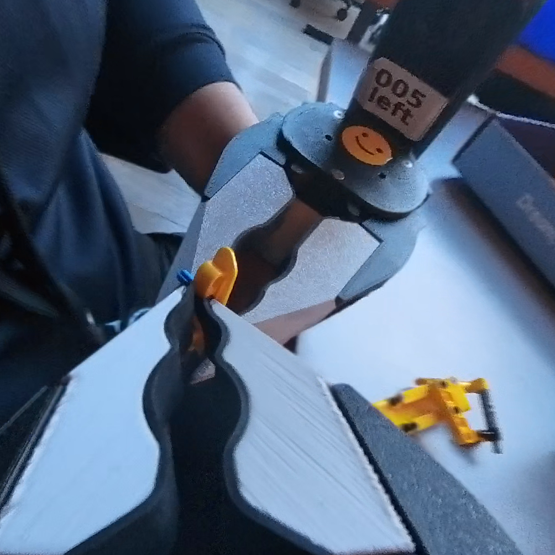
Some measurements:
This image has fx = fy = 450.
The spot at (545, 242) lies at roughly 47 centimeters from the camera.
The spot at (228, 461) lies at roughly 8 centimeters from the camera.
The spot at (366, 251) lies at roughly 20 centimeters from the camera.
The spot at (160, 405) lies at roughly 9 centimeters from the camera.
